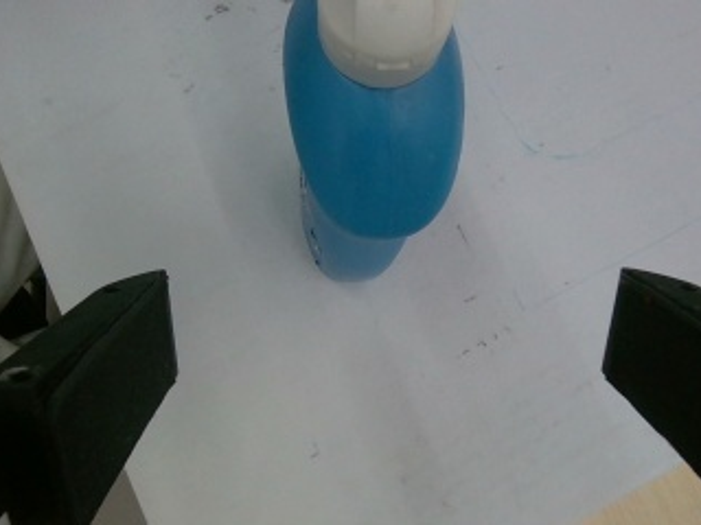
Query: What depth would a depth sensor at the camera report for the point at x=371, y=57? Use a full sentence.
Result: The point at x=371, y=57 has a depth from the camera of 11.0 cm.
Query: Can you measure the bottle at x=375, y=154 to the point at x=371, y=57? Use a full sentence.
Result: The 3D distance between the bottle at x=375, y=154 and the point at x=371, y=57 comes to 2.7 cm.
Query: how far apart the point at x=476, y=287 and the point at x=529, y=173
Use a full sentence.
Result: The segment joining the point at x=476, y=287 and the point at x=529, y=173 has a length of 8.2 cm.
